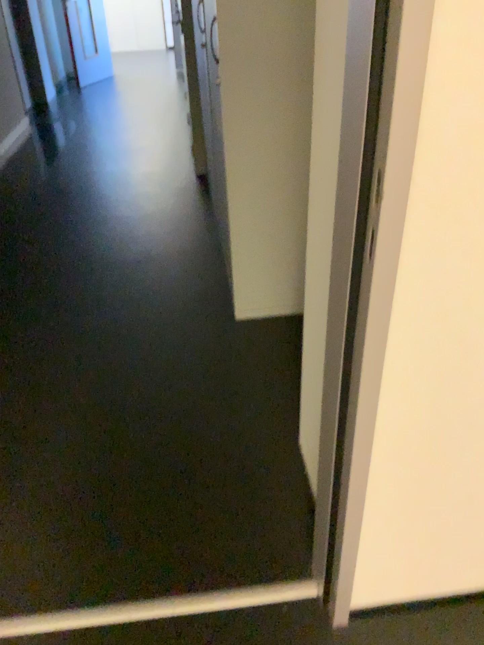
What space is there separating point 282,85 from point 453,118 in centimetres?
135

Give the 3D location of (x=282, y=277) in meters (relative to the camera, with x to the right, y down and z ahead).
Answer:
(0.18, -0.16, 2.30)

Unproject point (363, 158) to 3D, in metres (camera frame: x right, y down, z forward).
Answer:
(0.16, -0.21, 0.71)

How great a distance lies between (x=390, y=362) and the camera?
2.81 ft

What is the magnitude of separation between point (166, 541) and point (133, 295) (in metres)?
1.38

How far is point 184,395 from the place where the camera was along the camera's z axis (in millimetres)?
1949

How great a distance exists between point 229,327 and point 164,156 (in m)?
2.78

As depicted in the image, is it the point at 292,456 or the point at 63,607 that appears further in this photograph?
the point at 292,456

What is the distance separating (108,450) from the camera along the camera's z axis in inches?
68.4

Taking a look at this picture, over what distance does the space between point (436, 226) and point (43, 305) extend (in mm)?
2164

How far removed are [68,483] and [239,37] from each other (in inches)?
60.1

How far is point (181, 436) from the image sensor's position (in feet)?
5.79

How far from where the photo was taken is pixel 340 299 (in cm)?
86

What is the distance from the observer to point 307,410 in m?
1.29

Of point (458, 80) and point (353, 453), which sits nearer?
point (458, 80)

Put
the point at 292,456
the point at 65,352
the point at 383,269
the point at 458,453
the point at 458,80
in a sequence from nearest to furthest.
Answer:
1. the point at 458,80
2. the point at 383,269
3. the point at 458,453
4. the point at 292,456
5. the point at 65,352

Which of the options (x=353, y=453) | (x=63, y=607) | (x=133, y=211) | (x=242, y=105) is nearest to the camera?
(x=353, y=453)

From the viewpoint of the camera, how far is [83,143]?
16.2ft

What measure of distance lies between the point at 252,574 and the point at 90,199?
299cm

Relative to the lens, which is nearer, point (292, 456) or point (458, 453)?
point (458, 453)

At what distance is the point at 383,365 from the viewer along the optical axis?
0.84 m

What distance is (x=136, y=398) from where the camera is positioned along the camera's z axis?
1965 millimetres

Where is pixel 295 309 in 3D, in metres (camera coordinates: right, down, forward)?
(0.24, -0.02, 2.41)
